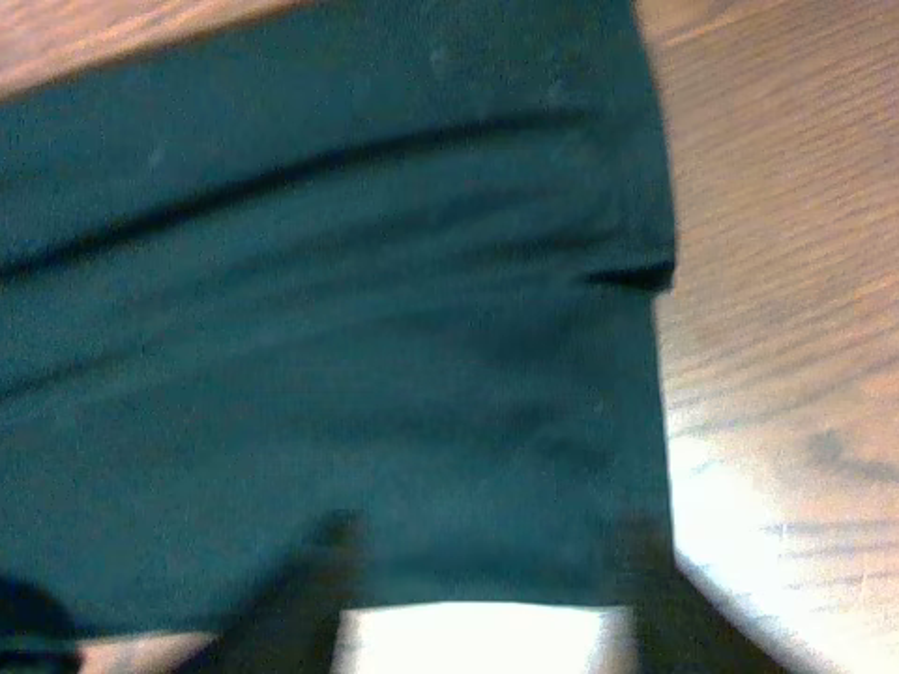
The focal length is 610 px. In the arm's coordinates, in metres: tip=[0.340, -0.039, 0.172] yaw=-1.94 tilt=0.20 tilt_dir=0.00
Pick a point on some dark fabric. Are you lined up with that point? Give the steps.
Dark fabric: at (283, 253)
Going straight down, the gripper lands at: (521, 314)
Gap right in the image: about -0.108 m
Gap up in the image: about 0.026 m
Image right, in the arm's axes = (cos(yaw), sin(yaw)) = (cos(-1.94), sin(-1.94)) = (-0.361, -0.933)
Image up, in the arm's axes = (-sin(yaw), cos(yaw)) = (0.933, -0.361)
Move = gap right * image right + gap up * image up = -0.108 * (-0.361, -0.933) + 0.026 * (0.933, -0.361) = (0.063, 0.091) m
Goal = tip + move = (0.340, -0.039) + (0.063, 0.091) = (0.403, 0.052) m
Length of the move = sqrt(0.063^2 + 0.091^2) = 0.111 m
Lined up (within 0.02 m)? 0.111 >= 0.02, so no
